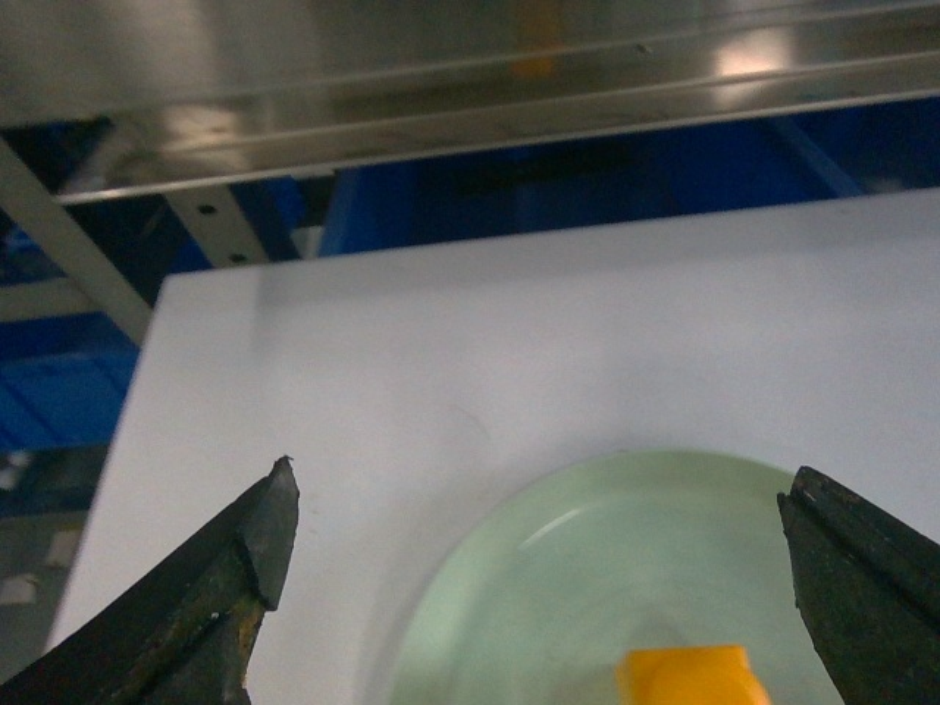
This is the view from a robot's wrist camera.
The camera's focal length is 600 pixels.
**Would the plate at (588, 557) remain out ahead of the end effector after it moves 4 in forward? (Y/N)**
N

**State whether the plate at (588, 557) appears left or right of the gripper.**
right

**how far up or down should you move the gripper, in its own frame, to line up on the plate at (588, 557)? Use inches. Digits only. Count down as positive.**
+3.6

